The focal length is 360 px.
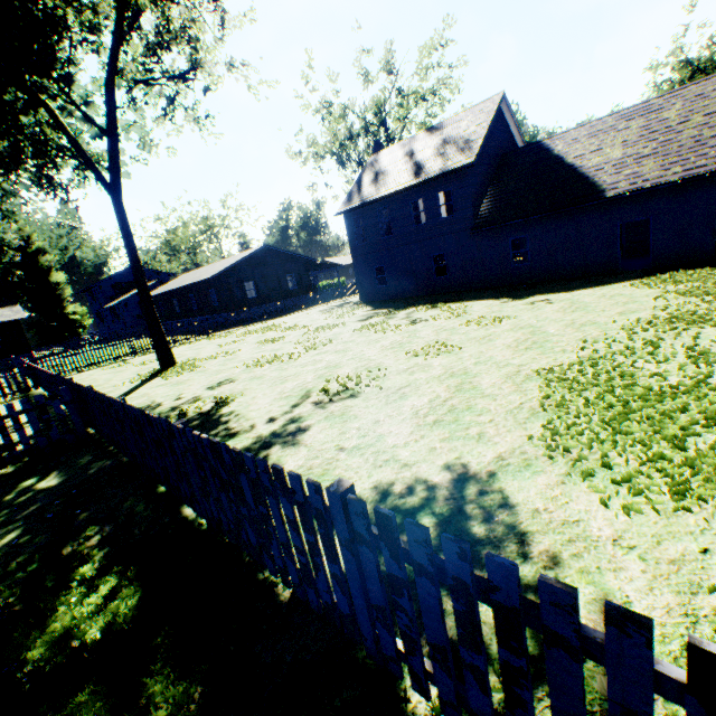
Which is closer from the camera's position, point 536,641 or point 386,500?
point 536,641

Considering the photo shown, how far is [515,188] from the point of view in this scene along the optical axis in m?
20.5

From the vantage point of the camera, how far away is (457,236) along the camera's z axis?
21750mm

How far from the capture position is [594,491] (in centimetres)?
341

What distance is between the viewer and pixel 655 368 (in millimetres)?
5816

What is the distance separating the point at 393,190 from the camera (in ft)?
77.2

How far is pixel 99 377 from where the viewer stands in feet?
56.7

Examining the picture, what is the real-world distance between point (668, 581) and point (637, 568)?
17 cm

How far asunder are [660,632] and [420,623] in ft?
4.79

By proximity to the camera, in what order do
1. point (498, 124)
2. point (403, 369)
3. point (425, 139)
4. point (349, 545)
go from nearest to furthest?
point (349, 545) < point (403, 369) < point (498, 124) < point (425, 139)

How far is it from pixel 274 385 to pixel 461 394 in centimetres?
511

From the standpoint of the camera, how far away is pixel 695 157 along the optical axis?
14641mm

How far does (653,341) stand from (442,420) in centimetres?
472

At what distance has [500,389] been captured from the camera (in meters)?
6.23

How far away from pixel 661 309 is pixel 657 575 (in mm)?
8921

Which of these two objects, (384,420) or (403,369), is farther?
(403,369)

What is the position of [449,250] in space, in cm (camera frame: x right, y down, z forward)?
(569, -674, 2236)

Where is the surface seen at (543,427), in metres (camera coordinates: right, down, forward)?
(2.40, 0.91, 4.64)

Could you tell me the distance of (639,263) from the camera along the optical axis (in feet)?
60.4

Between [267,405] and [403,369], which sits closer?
[267,405]

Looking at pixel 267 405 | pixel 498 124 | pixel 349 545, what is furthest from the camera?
pixel 498 124

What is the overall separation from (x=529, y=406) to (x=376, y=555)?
4271mm

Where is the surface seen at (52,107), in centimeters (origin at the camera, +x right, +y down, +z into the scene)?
(-1087, -888, 1272)
